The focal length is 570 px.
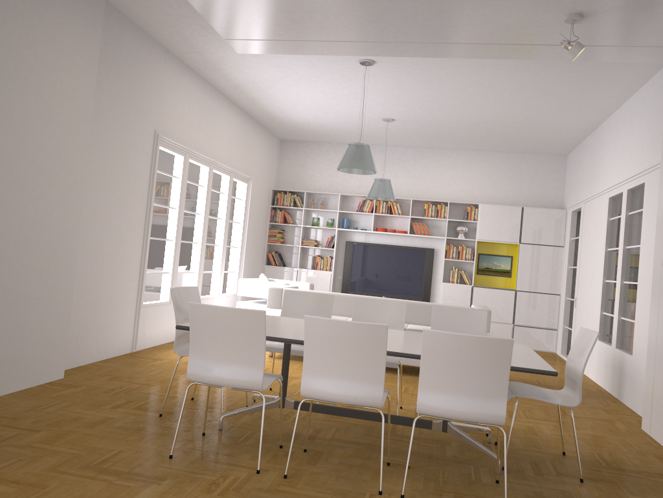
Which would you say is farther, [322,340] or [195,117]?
[195,117]

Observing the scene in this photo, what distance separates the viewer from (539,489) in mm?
3422

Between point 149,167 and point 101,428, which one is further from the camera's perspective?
point 149,167

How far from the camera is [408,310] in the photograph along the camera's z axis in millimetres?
6598

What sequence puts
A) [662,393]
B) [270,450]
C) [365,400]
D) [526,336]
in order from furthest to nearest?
[526,336]
[662,393]
[270,450]
[365,400]

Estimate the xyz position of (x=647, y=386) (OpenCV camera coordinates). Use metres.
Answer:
(2.79, 1.32, 5.07)

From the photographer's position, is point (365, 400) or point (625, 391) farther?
point (625, 391)

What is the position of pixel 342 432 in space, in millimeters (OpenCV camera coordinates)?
(78, 1428, 4205)

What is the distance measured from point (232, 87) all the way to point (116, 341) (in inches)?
150

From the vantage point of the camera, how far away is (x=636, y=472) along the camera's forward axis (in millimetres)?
3913

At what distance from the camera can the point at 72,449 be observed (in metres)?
3.37

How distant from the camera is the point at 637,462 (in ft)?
13.6

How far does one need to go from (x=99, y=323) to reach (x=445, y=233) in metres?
6.62

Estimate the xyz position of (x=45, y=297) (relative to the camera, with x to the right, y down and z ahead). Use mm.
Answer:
(-2345, 494, 4710)

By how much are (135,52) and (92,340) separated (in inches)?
118

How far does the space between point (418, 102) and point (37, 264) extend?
17.2ft

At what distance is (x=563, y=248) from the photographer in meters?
9.91

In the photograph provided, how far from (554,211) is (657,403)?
559 centimetres

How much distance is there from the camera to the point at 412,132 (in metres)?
9.70

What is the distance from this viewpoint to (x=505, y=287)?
34.0 ft

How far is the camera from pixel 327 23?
5091 millimetres

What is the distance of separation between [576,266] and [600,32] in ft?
18.7

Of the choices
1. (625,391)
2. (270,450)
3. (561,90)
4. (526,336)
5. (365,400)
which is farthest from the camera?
(526,336)
